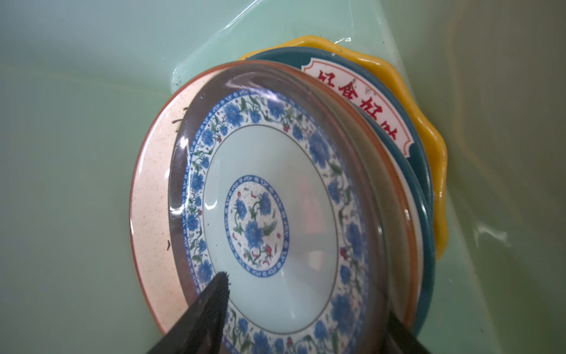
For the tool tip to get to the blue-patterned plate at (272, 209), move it 0.006 m to the left, 0.020 m up and 0.026 m forward.
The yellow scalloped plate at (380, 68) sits 0.118 m from the gripper's fingertips.
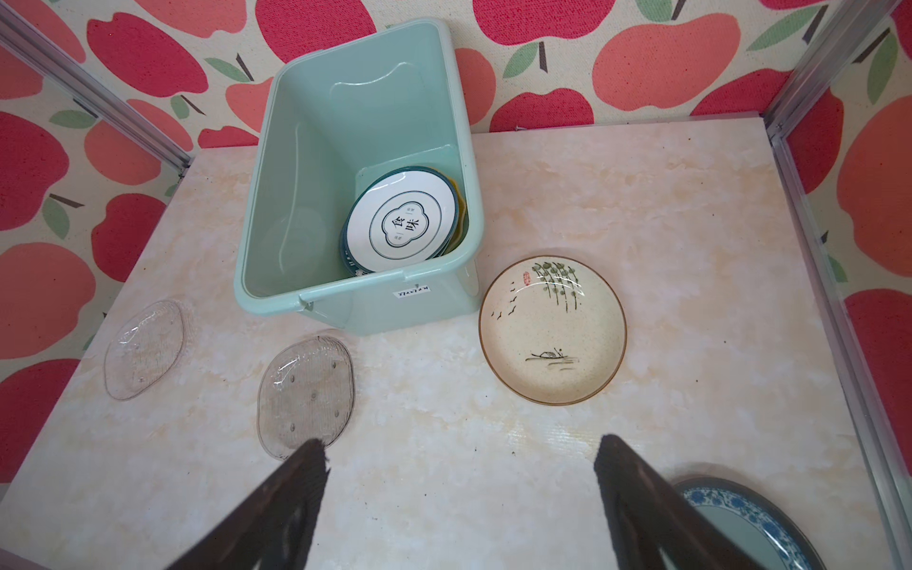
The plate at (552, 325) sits 0.352 m from the gripper's fingertips.
